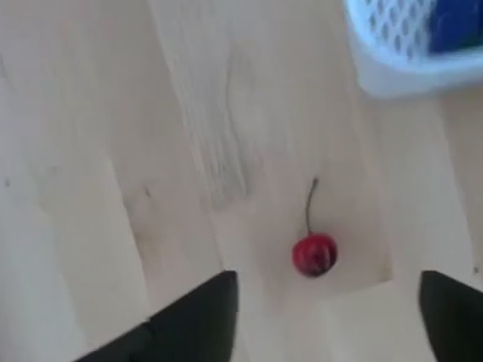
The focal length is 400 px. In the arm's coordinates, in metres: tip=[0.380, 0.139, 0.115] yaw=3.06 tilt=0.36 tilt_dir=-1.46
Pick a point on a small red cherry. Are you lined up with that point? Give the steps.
Small red cherry: pixel (314, 255)
Going straight down, the gripper lands at: (331, 260)
Gap right in the image ≈ -0.009 m
Gap up in the image ≈ 0.003 m
Image right, in the arm's axes = (cos(yaw), sin(yaw)) = (cos(3.06), sin(3.06)) = (-0.997, 0.082)
Image up, in the arm's axes = (-sin(yaw), cos(yaw)) = (-0.082, -0.997)
Move = gap right × image right + gap up × image up = -0.009 × (-0.997, 0.082) + 0.003 × (-0.082, -0.997) = (0.009, -0.004) m
Goal = tip + move = (0.380, 0.139) + (0.009, -0.004) = (0.389, 0.135) m
Length of the move = √(0.009² + (-0.004)²) = 0.010 m
Lined up (within 0.02 m)? 0.010 < 0.02, so yes
